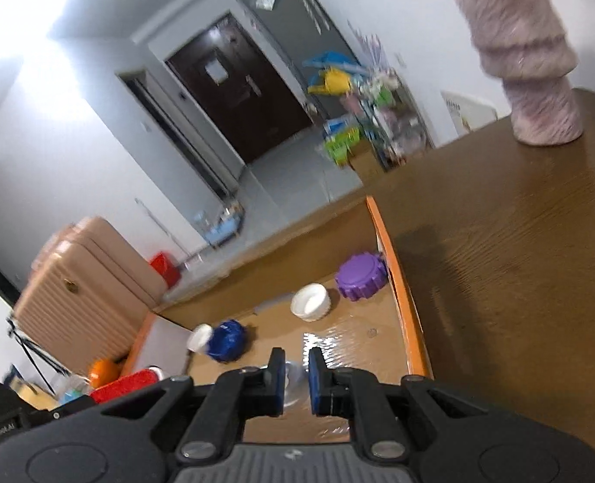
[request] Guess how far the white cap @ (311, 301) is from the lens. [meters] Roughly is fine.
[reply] 0.3 meters
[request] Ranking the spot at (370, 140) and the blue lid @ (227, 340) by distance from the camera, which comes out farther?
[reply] the spot at (370, 140)
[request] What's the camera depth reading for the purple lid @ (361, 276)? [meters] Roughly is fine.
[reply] 0.3 meters
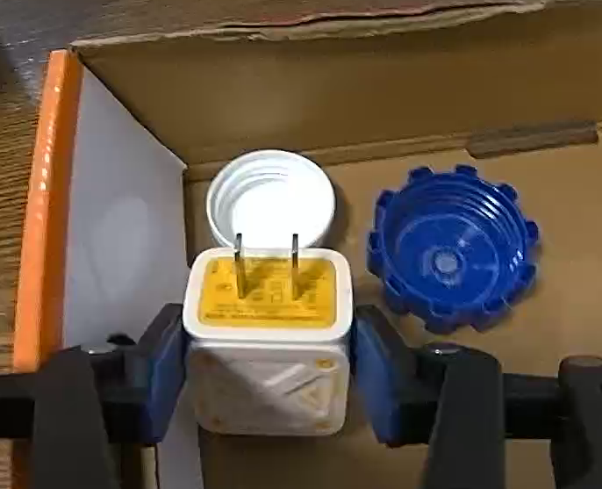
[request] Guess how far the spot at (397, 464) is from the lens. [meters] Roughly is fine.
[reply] 0.2 meters
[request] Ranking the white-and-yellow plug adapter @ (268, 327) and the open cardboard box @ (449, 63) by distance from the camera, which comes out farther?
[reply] the open cardboard box
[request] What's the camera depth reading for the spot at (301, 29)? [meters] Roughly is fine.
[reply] 0.2 meters
